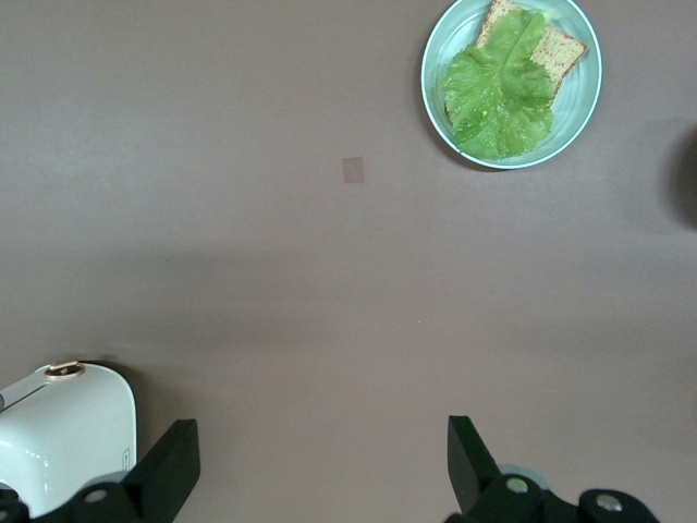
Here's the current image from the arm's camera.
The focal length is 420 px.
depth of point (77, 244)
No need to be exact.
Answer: Roughly 51cm from the viewpoint.
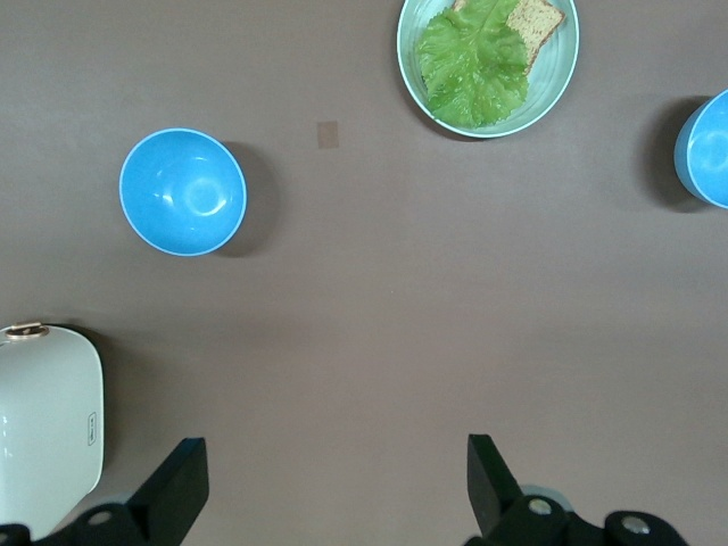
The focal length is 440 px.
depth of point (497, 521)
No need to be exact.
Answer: Roughly 11cm from the viewpoint.
